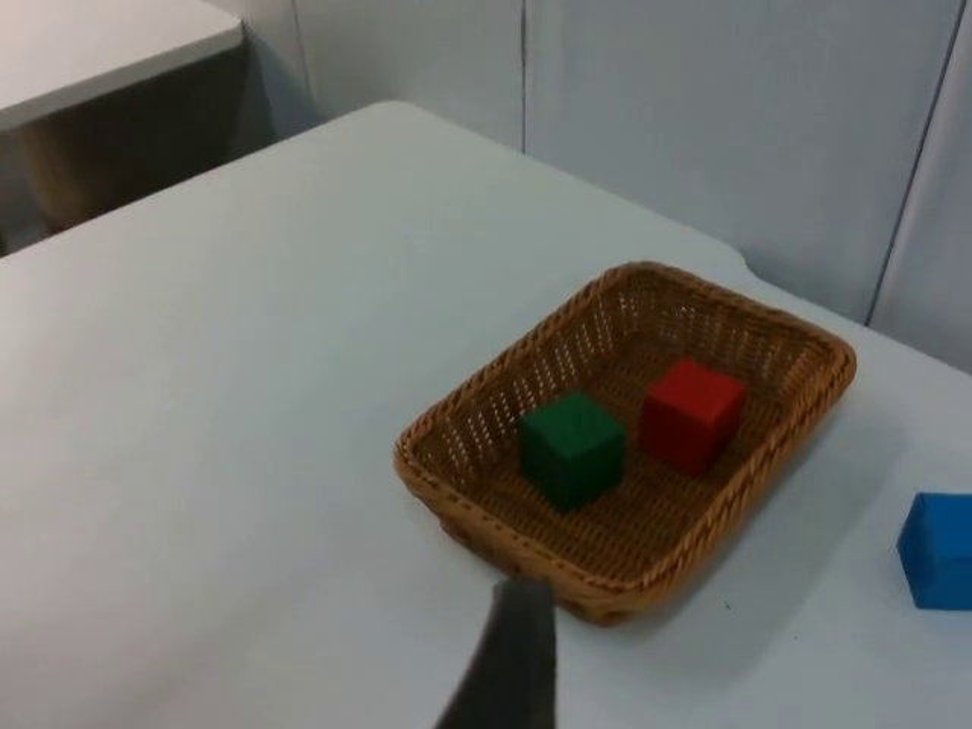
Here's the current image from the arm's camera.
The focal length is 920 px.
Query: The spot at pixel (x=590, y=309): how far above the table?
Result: about 0.057 metres
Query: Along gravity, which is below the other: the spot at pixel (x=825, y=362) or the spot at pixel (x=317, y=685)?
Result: the spot at pixel (x=317, y=685)
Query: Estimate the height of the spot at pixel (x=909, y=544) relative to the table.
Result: about 0.019 metres
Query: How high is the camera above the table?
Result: about 0.469 metres
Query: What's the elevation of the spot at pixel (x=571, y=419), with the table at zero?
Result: about 0.062 metres
